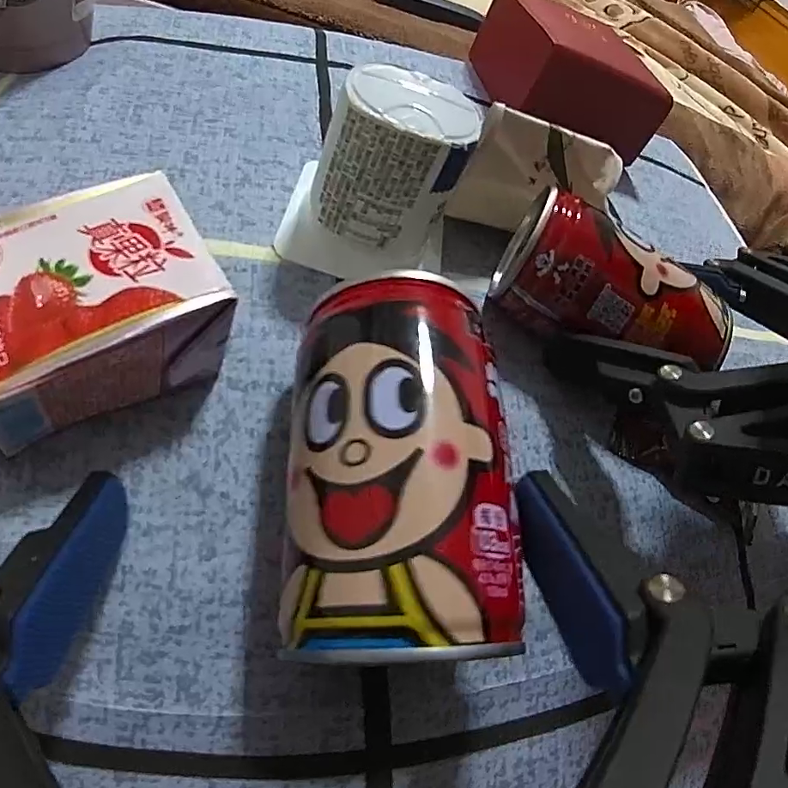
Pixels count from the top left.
A gripper closing on the red can near column 402, row 525 needs an opening of about 4 centimetres.
The maroon box near column 554, row 63 sits 23 centimetres from the camera.
In this image, the depth of the strawberry-print carton near column 82, row 304 is roughly 11 centimetres.
The distance between the lens and the red can near column 402, row 525 is 8 centimetres.
The range from the camera to the blue cloth near column 206, row 99 is 22 centimetres.
